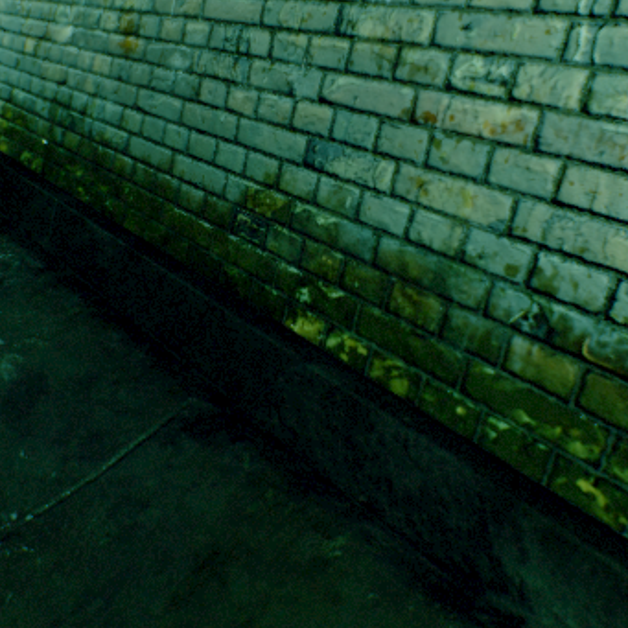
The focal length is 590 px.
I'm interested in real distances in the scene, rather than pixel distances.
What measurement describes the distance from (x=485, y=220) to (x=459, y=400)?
1.35 feet

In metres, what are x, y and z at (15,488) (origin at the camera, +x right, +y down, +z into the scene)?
(-0.75, 0.42, 1.54)

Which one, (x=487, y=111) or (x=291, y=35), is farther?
(x=291, y=35)

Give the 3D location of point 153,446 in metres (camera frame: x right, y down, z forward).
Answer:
(-0.42, 0.33, 1.61)

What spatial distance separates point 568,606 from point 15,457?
52.1 inches

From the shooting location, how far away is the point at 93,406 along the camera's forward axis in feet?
5.72

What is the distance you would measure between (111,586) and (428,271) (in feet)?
3.16

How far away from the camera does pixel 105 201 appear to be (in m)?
2.37

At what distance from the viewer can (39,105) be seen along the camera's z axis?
274cm

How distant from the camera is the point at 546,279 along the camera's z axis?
123cm

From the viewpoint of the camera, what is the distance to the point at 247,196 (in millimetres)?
1798

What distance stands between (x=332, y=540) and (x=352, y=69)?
3.70 ft

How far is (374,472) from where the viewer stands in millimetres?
1443

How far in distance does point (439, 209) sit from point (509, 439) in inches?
20.4

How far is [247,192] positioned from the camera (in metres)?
1.80

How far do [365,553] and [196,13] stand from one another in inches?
66.9

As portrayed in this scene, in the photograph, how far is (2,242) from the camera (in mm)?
2518

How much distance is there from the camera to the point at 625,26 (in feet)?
3.48

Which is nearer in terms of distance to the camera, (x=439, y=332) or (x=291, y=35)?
(x=439, y=332)

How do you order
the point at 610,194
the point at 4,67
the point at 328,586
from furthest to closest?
1. the point at 4,67
2. the point at 328,586
3. the point at 610,194

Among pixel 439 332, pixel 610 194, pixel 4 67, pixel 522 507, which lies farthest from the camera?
pixel 4 67

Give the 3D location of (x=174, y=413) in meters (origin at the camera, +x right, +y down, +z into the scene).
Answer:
(-0.39, 0.26, 1.69)

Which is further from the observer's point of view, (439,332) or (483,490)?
(439,332)
